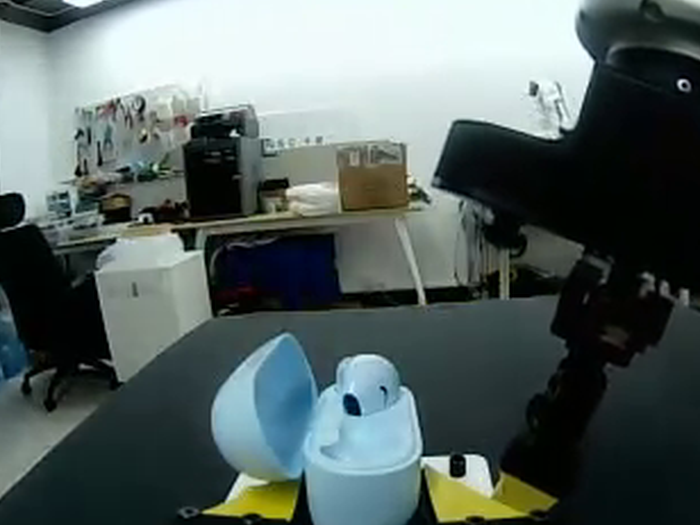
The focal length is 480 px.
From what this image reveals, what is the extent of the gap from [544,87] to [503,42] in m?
0.437

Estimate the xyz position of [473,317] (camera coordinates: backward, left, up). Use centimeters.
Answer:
(-58.8, -15.6, -6.8)

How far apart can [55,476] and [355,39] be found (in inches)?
123.50

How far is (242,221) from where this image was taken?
8.565ft

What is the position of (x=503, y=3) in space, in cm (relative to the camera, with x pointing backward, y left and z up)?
(-279.9, -101.2, 177.6)

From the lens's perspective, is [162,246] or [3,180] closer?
[162,246]

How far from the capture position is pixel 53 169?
3.313 meters

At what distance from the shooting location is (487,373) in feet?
1.402

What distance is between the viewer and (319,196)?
2.578 m

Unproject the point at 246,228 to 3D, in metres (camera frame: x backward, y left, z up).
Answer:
(-2.631, 0.576, 0.192)

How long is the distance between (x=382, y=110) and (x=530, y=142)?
300.5 centimetres

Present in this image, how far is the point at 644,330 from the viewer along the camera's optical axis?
0.439 feet

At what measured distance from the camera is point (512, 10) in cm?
279.7

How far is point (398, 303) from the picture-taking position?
315.9 cm

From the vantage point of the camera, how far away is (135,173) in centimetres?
316.6

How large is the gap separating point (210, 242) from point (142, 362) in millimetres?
942

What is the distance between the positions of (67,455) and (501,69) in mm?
3158

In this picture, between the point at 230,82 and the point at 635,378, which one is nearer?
the point at 635,378

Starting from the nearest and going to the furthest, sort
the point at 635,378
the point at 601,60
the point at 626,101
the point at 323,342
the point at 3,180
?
the point at 626,101 → the point at 601,60 → the point at 635,378 → the point at 323,342 → the point at 3,180

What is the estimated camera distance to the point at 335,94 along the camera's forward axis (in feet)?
9.893

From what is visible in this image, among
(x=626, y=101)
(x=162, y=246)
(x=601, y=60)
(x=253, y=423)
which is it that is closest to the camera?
(x=253, y=423)

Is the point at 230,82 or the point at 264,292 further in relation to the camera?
the point at 230,82

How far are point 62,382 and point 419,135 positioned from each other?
2.656 metres
